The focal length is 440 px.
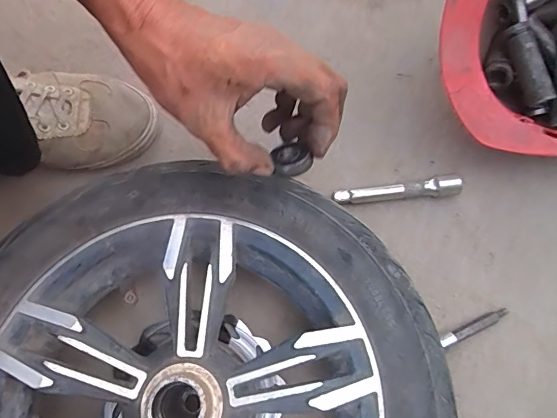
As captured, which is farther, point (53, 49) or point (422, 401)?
point (53, 49)

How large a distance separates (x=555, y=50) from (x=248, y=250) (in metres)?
0.362

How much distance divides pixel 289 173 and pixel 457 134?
0.817 ft

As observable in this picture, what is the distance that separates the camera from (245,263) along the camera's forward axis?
366 millimetres

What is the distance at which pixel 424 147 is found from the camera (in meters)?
0.462

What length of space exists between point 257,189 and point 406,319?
0.487ft

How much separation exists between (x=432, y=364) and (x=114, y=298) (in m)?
0.252

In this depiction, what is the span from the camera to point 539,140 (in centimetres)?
40.5

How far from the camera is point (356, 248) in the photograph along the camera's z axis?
33.7 cm

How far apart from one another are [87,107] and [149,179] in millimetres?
142

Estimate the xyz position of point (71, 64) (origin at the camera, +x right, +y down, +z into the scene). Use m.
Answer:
(-0.233, -0.163, 0.498)

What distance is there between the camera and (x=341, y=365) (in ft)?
1.090

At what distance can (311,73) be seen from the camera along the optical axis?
0.887ft

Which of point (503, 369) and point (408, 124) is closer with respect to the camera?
point (503, 369)

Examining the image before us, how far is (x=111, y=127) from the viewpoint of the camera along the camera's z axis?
0.434m

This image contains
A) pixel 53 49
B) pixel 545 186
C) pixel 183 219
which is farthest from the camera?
pixel 53 49

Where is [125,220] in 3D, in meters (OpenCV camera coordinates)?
(-0.119, 0.009, 0.344)

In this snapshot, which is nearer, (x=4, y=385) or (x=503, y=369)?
(x=4, y=385)

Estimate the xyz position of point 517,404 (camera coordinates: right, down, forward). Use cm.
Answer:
(20.4, 16.7, 37.7)

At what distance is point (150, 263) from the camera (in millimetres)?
361

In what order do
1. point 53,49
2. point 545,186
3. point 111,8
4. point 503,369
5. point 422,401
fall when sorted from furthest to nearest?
point 53,49
point 545,186
point 503,369
point 422,401
point 111,8

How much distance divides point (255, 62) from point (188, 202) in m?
0.136

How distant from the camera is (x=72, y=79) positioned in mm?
453
